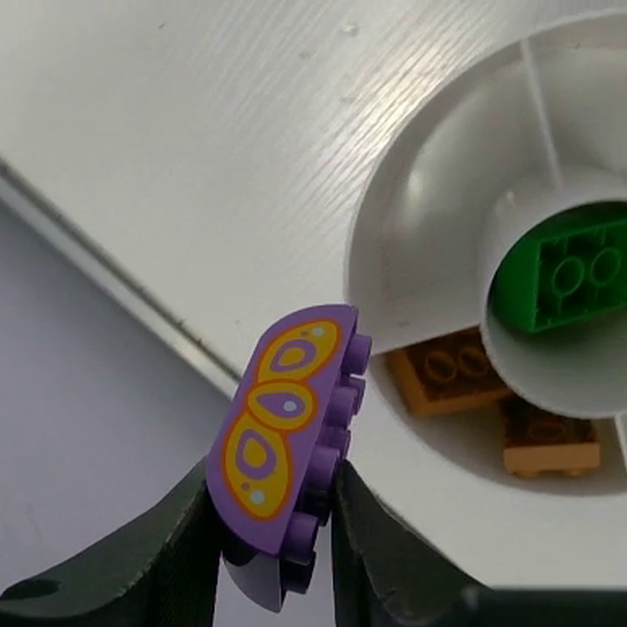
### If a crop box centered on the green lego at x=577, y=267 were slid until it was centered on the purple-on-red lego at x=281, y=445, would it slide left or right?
Left

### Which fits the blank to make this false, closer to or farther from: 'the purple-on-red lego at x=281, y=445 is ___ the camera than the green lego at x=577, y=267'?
Farther from

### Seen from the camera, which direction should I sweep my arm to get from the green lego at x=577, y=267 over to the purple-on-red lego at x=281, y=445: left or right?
Left

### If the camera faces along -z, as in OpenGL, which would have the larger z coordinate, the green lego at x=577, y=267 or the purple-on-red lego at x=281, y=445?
The purple-on-red lego

